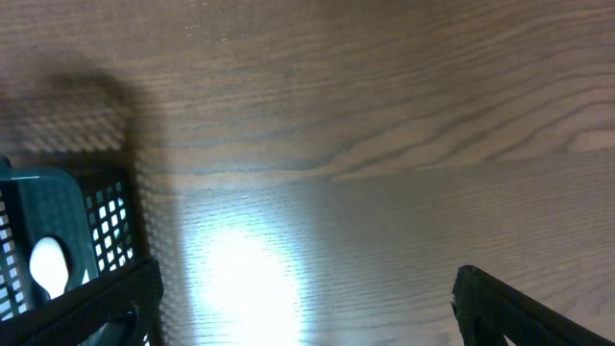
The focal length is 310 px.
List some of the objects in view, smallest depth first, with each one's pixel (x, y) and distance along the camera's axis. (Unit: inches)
1. dark green plastic basket: [90, 213], 8.6 in
2. white spoon: [48, 267], 11.6 in

